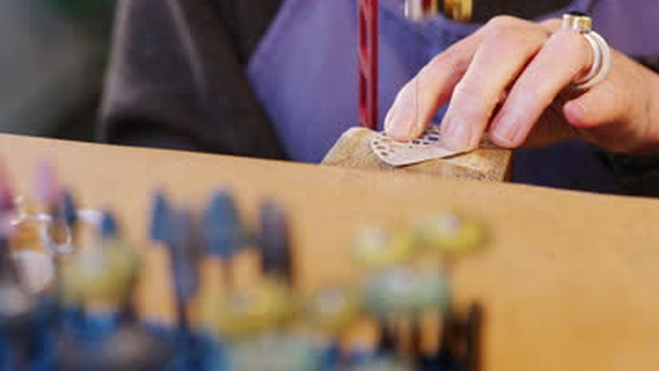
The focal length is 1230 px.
(1) I'm curious how wide the jewellery piece @ 594,44 is.
[A] 2.3cm
[B] 4.1cm
Solution: [A]
(2) How far off is the jewellery piece @ 594,44 from whoever took this picture?
[A] 39.6cm
[B] 20.8cm
Solution: [A]
